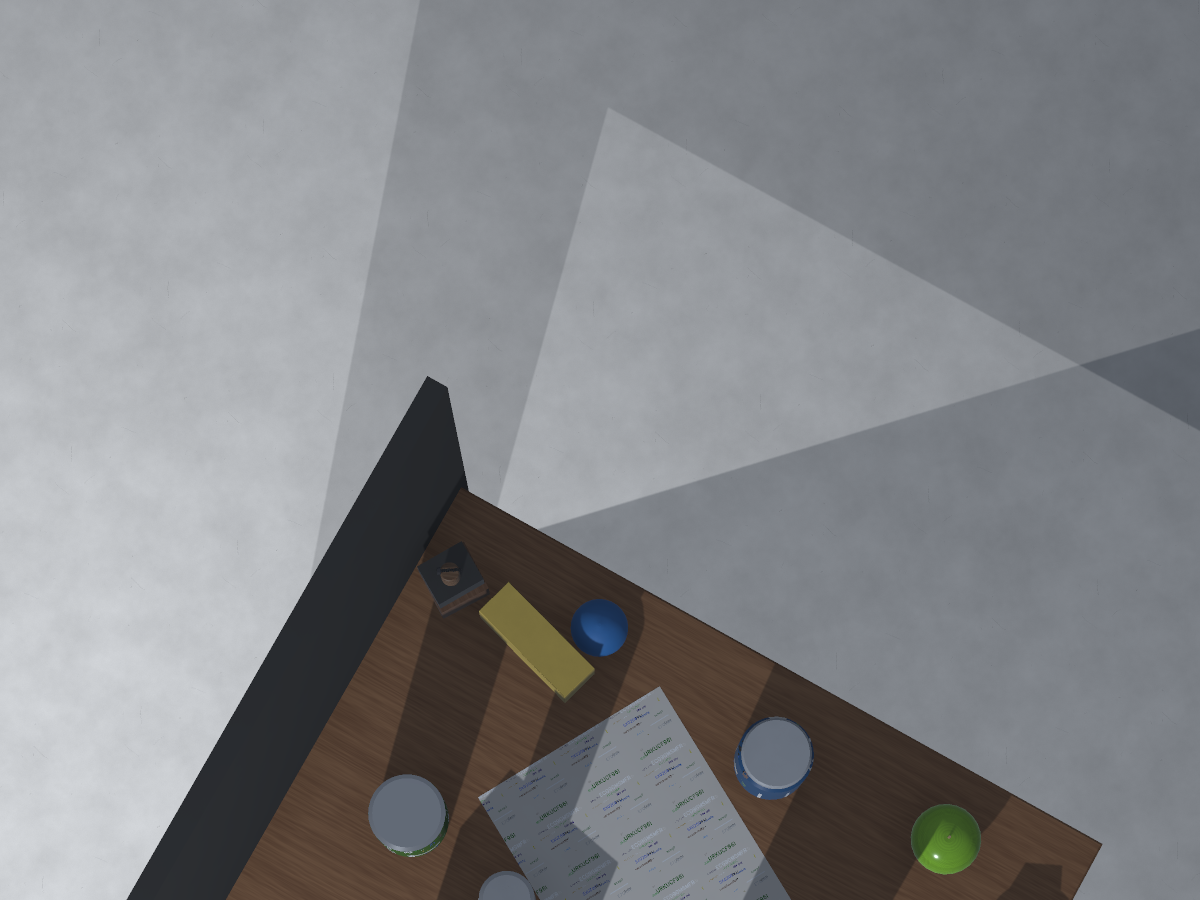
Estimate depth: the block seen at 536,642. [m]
3.91 m.
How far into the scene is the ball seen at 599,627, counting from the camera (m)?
3.91 m.
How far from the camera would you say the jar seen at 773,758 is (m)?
3.82 m.
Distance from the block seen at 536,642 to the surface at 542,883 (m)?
0.24 m.
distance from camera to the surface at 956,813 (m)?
3.89 m.
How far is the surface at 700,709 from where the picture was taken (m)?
3.96 m.
